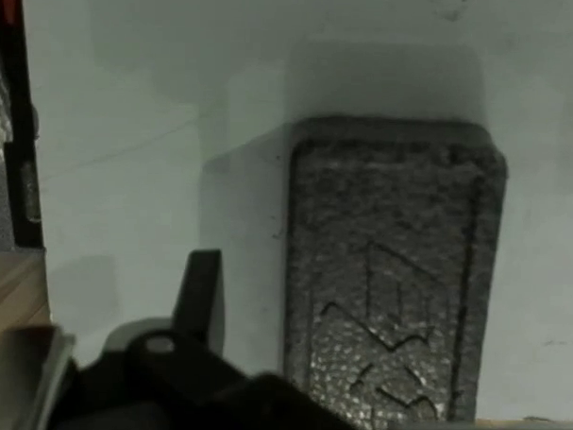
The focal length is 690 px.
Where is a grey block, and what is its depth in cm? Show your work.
Pixel: (397, 180)
Opposite edges: (286, 271), (491, 281)
Apparent size = √((491 − 286)² + (281 − 271)²) = 205 px
Real size ≈ 4.9 cm
Distance = focal length × real size / apparent size = 690 × 4.9 / 205 = 16.5 cm
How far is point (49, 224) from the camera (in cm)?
20.3
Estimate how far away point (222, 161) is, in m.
0.192
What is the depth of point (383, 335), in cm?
17.3
